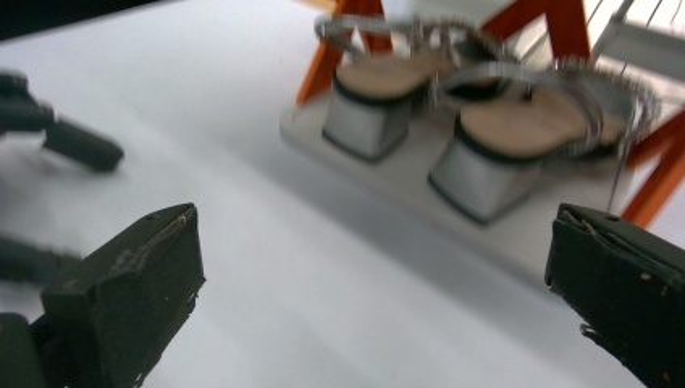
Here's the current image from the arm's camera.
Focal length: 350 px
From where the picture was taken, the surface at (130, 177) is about 24 centimetres away.
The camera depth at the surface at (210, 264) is 20 centimetres.
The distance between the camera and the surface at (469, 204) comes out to 21 centimetres.
